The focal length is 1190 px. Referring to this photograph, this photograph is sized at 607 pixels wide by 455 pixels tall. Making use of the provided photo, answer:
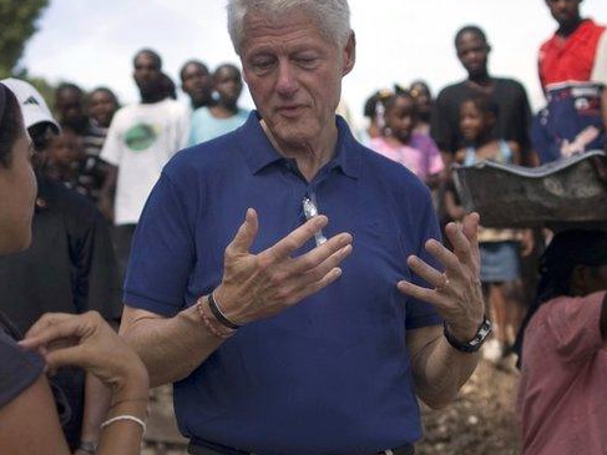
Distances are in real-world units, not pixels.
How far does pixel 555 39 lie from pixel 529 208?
13.2 ft

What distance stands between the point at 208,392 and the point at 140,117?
631cm

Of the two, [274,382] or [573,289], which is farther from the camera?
[573,289]

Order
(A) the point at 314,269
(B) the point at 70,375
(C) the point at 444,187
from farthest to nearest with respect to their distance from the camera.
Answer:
1. (C) the point at 444,187
2. (B) the point at 70,375
3. (A) the point at 314,269

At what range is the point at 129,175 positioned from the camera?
8766 millimetres

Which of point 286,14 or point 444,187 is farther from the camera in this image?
point 444,187

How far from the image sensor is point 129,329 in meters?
2.78

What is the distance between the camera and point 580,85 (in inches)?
296

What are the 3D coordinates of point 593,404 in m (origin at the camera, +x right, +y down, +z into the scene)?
(0.99, 0.60, 4.04)

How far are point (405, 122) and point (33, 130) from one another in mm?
4792

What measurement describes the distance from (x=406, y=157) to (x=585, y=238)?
444 cm

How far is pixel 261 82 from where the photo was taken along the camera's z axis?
2.91 m

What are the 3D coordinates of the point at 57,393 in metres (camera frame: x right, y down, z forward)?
(-0.44, 0.30, 2.11)

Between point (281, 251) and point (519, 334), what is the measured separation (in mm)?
2263

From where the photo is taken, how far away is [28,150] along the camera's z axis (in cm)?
213

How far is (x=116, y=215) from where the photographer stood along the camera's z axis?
28.7ft

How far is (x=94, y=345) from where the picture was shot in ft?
6.56

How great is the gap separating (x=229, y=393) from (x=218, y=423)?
8 cm

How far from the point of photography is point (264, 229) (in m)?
2.83

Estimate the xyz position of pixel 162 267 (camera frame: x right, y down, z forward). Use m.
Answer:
(-0.34, 0.10, 2.83)

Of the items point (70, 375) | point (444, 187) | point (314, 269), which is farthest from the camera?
point (444, 187)

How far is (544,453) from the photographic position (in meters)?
4.06

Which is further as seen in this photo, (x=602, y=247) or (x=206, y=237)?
(x=602, y=247)
